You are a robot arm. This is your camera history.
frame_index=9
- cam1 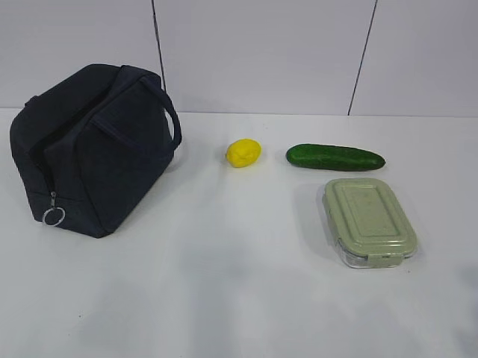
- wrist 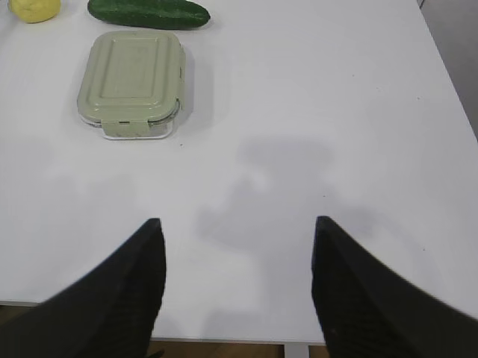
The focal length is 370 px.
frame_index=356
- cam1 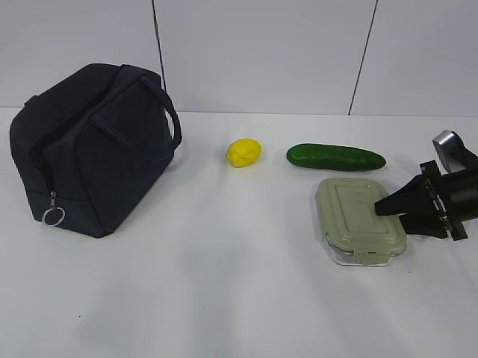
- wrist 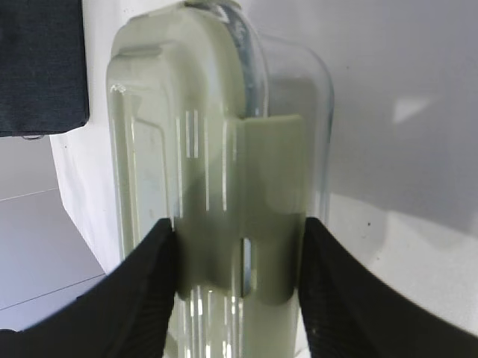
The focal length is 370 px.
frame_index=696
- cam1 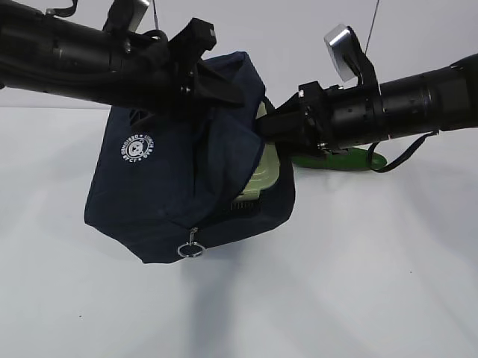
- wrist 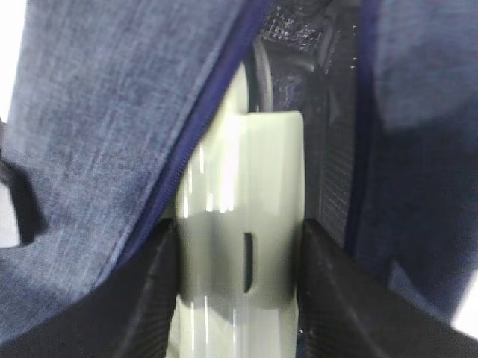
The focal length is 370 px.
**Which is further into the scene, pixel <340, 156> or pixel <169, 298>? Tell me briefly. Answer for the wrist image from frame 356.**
Depth comparison of pixel <340, 156> and pixel <169, 298>: the farther is pixel <340, 156>.

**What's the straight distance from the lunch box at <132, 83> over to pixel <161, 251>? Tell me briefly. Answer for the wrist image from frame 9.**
The lunch box at <132, 83> and pixel <161, 251> sit about 0.317 m from each other.

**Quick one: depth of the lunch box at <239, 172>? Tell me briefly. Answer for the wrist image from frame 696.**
The range from the camera to the lunch box at <239, 172> is 0.093 m.

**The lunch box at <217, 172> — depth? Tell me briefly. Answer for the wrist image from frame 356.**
The lunch box at <217, 172> has a depth from the camera of 0.095 m.

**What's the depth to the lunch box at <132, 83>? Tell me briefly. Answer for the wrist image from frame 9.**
The range from the camera to the lunch box at <132, 83> is 0.394 m.

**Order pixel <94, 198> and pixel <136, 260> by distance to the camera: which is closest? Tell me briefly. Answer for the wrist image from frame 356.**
Of pixel <94, 198> and pixel <136, 260>, the lower depth value goes to pixel <136, 260>.

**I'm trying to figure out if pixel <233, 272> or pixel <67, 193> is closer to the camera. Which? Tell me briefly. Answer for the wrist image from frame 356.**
Between pixel <233, 272> and pixel <67, 193>, the one that comes first in depth is pixel <233, 272>.

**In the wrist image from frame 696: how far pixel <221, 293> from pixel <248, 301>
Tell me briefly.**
The distance separating pixel <221, 293> and pixel <248, 301> is roughly 0.008 m.

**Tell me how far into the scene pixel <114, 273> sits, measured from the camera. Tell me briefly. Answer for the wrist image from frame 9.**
Pixel <114, 273> is at a depth of 0.086 m.

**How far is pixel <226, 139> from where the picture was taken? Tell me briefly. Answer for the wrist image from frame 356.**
Seen from the camera, pixel <226, 139> lies at a depth of 0.090 m.

